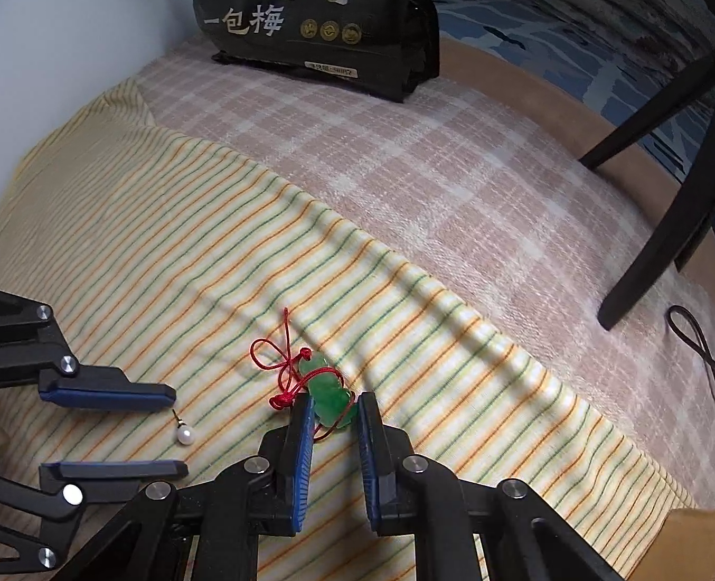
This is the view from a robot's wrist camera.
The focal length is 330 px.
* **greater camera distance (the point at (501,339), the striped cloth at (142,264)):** the striped cloth at (142,264)
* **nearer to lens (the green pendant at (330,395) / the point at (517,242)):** the green pendant at (330,395)
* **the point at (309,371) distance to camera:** 123 millimeters
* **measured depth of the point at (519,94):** 214 millimeters
